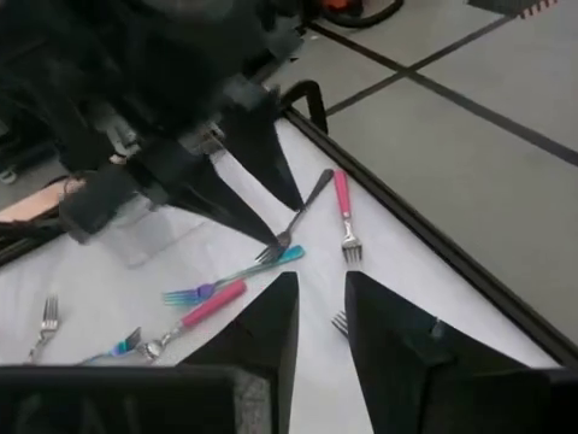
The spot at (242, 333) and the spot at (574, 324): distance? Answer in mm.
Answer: 1465 mm
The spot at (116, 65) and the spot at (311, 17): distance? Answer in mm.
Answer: 3253 mm
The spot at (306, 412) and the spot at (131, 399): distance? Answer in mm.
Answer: 423 mm
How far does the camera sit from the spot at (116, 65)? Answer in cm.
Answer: 19.3 cm
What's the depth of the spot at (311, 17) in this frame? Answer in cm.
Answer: 306.9 cm
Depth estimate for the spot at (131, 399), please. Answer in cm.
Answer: 3.5 cm
